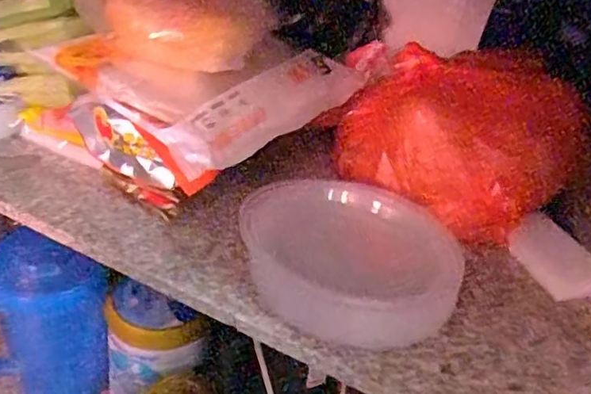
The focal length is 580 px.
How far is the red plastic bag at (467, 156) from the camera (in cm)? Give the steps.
Edges: (366, 84), (564, 187)
Physical size ~ 22.9 cm
Size in pixels = sqrt((564 - 366)**2 + (187 - 84)**2) = 223 px
Distance from the camera = focal length * physical size / size in pixels = 580 * 22.9 / 223 = 59.6 cm
